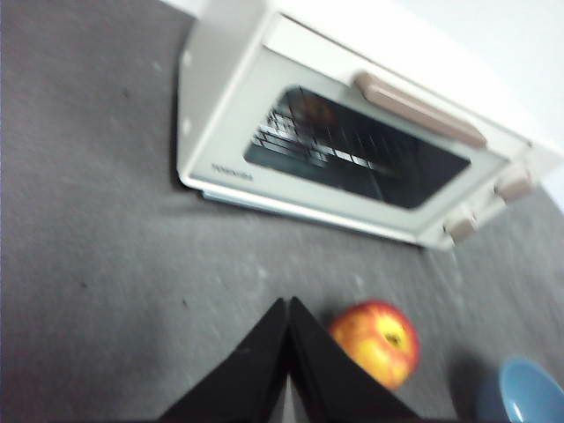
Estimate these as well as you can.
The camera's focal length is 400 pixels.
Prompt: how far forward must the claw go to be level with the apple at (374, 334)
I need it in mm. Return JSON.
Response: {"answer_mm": 165}

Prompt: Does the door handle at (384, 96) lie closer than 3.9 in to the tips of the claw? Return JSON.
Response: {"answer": false}

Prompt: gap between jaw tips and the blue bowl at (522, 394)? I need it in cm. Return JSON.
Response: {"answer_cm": 42.7}

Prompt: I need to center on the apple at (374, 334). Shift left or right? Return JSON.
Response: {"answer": "right"}

